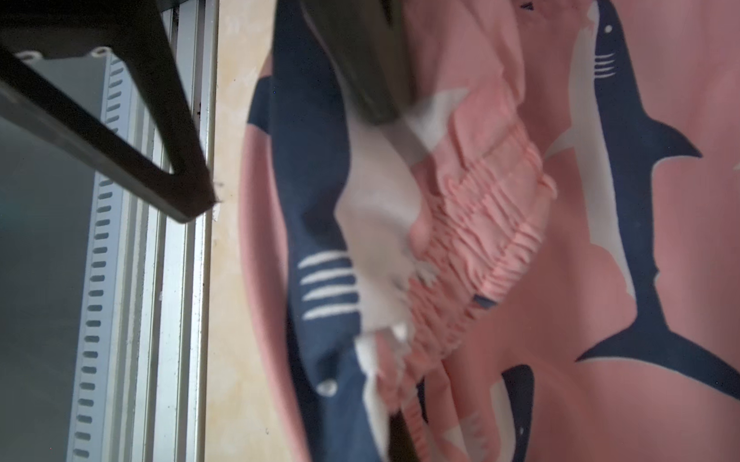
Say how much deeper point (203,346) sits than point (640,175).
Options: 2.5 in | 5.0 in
2.5 in
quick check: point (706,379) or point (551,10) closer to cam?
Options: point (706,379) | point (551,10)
point (706,379)
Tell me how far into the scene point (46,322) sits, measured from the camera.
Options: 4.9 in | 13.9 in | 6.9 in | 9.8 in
9.8 in
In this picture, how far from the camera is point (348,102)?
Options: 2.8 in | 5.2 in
2.8 in
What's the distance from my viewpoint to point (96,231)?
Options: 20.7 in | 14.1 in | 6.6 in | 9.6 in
9.6 in
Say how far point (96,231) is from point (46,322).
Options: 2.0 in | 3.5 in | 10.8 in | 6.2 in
3.5 in
